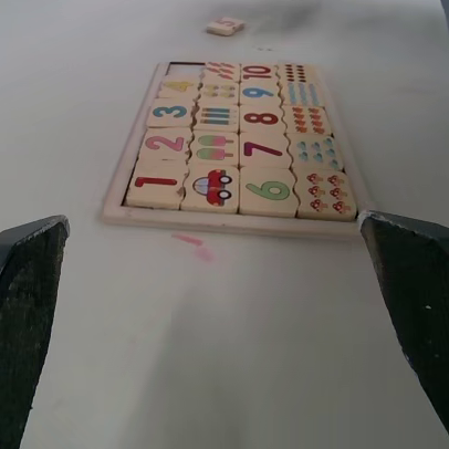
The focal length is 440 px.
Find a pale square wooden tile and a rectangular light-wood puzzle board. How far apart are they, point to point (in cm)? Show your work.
Pale square wooden tile: at (212, 147), depth ≈ 25.1 cm
Rectangular light-wood puzzle board: at (237, 147), depth ≈ 25.1 cm
Gap across the image ≈ 1.4 cm
Depth gap = 25.1 - 25.1 = 0.0 cm
Distance = √(gap across the image² + depth gap²) = √(1.4² + 0.0²) = 1.4 cm
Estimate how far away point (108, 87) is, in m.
0.322
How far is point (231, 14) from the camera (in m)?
0.462
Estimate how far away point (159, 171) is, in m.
0.231
